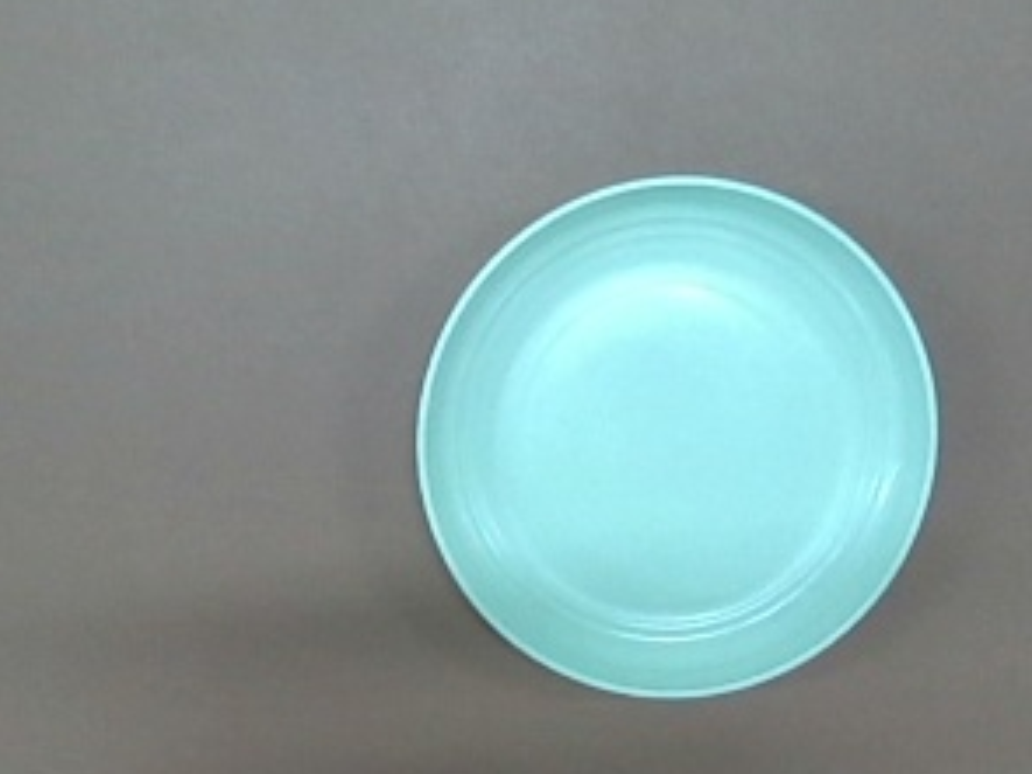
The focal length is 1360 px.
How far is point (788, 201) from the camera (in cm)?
49.1
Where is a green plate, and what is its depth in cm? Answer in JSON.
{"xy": [676, 446], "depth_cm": 53.6}
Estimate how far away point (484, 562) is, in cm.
52.9
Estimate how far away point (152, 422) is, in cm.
53.5
